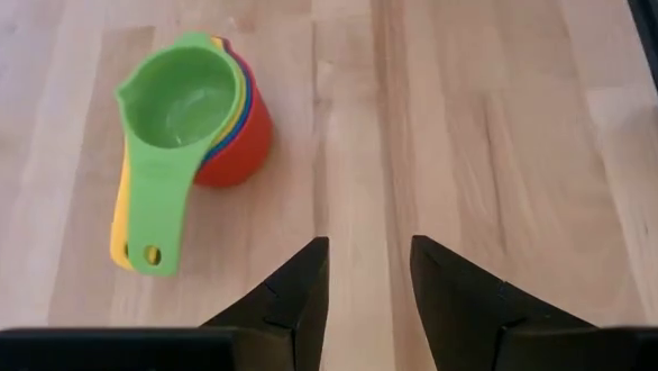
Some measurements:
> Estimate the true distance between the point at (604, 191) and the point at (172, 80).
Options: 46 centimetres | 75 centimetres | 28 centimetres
28 centimetres
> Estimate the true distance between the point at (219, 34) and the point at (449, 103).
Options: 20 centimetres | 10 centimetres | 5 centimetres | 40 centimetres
20 centimetres
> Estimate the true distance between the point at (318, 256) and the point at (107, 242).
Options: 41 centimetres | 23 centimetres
23 centimetres
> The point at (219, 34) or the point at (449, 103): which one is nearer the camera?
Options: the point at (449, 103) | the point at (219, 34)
the point at (449, 103)
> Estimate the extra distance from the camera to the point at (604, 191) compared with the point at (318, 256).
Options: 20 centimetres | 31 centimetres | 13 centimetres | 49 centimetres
13 centimetres
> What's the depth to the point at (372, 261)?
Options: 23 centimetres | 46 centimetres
23 centimetres
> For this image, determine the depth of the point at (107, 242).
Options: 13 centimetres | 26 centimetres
26 centimetres
